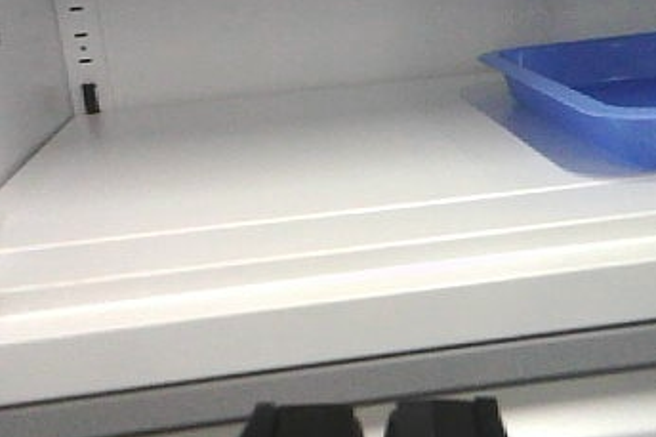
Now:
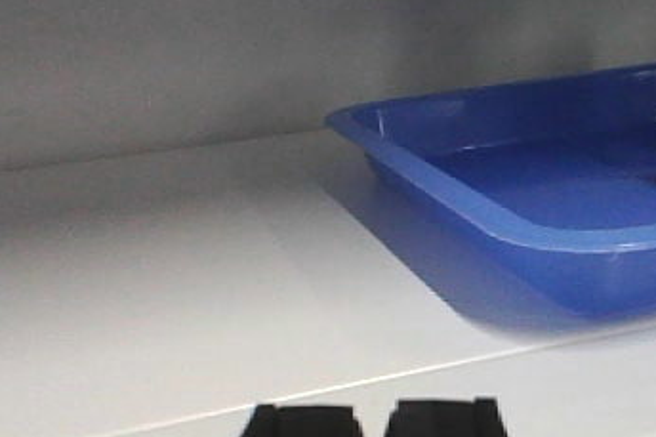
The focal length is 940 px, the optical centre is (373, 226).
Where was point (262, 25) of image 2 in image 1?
out of view
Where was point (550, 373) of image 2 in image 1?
[611, 192]
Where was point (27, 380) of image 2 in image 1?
[294, 195]
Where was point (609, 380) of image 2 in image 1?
[646, 194]
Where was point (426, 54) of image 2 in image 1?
[566, 13]
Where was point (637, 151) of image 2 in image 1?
out of view
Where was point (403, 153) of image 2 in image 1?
[534, 74]
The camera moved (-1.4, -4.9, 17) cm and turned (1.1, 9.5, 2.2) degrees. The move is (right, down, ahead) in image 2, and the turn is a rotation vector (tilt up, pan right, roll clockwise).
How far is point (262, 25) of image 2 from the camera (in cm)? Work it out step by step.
Match in image 1: out of view, so can't triangulate
Depth ≈ 57.9 cm
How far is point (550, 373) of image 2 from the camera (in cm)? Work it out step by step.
Match in image 1: (611, 192)
Lens distortion: small
Corrected for the turn = (611, 192) rotated by (-1.1, -9.5, -2.2) degrees = (449, 205)
Disparity in y = 205 - 373 = -168 px
Pixels from centre = 205 - 226 = -21 px
Depth = (focal length * move down - pixels from centre * move ahead) / disparity = (940 * (-4.9) - (-21) * 17) / (-168) = (-4606 - (-357)) / (-168) = -4249 / (-168) = 25.3 cm
